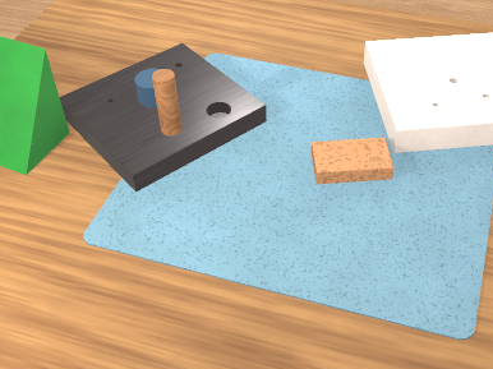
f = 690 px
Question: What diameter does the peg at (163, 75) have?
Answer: About 19 millimetres

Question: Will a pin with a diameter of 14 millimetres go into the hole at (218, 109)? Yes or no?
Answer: Yes

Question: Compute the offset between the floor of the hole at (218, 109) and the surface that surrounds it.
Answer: About 13 millimetres

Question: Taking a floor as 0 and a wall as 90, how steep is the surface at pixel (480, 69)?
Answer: About 0°

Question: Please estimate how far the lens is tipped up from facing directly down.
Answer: About 45°

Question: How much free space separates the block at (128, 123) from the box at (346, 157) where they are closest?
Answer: About 64 millimetres

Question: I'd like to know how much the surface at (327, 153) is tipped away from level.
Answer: About 0°

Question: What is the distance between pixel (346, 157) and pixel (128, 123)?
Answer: About 207 millimetres

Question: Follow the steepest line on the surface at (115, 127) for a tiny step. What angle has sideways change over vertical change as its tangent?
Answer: About 90°

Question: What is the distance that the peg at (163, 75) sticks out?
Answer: About 61 millimetres

